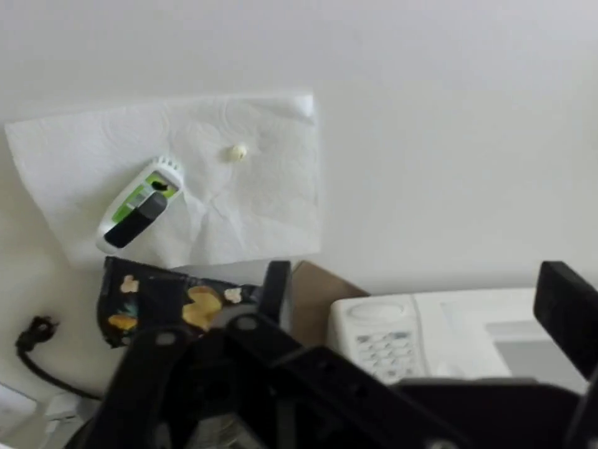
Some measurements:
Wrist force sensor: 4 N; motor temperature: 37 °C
What's the depth to point [220, 186]? -> Approx. 479 millimeters.
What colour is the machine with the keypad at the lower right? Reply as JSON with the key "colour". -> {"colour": "white"}
camera to point [256, 108] distance pls -> Approx. 440 millimeters.
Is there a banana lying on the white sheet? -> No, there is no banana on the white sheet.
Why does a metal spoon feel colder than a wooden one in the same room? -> Metal conducts heat away from your hand faster than wood does.
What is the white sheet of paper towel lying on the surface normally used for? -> It is normally used for wiping up spills and drying things.
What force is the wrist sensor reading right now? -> 4 N
Please tell me the depth of the towel at [265, 199] as seen from the camera. -> Approx. 487 millimeters.
